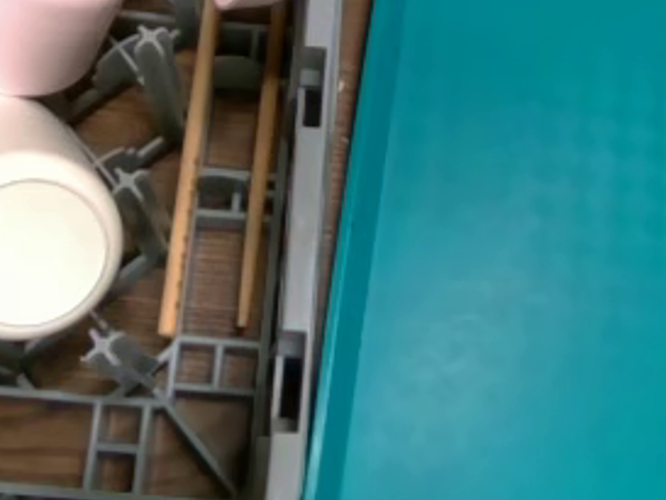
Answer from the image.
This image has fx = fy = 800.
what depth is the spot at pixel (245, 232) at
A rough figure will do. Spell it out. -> thirty-four centimetres
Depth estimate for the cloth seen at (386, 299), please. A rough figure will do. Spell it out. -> not in the image
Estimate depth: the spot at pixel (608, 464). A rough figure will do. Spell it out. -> thirty-three centimetres
